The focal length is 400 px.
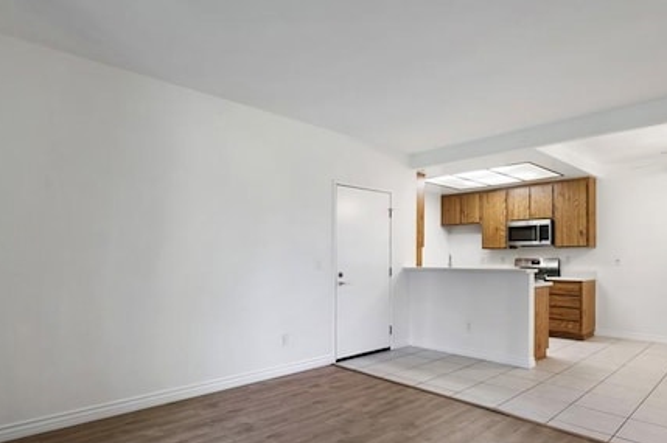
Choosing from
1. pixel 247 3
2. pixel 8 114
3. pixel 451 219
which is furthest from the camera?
pixel 451 219

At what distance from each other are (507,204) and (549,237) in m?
0.95

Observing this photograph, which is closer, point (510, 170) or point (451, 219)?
point (510, 170)

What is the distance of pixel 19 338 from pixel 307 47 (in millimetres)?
2714

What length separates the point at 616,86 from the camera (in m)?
3.06

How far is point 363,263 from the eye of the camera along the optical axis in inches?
193

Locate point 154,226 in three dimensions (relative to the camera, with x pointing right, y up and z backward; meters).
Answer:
(-1.40, -0.06, -3.47)

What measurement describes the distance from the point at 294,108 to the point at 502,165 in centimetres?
277

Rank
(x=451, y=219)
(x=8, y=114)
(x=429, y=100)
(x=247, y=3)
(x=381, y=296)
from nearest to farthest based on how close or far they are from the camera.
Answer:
(x=247, y=3), (x=8, y=114), (x=429, y=100), (x=381, y=296), (x=451, y=219)

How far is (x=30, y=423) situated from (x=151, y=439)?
825 mm

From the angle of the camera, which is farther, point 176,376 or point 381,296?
point 381,296

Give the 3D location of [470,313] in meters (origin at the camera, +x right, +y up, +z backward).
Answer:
(1.72, -1.15, -4.71)

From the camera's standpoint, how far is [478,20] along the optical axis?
7.94 feet

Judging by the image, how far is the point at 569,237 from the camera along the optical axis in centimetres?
590

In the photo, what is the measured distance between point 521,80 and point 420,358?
3.18 meters

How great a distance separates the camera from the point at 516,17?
2.36 meters

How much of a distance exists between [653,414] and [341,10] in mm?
3592

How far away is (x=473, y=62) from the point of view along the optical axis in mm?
2912

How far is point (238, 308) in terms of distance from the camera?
12.6ft

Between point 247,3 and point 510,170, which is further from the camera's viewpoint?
point 510,170

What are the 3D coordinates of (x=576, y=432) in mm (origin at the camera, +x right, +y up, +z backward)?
(1665, -1449, -2427)

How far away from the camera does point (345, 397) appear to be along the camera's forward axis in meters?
3.38

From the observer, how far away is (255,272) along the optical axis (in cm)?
400
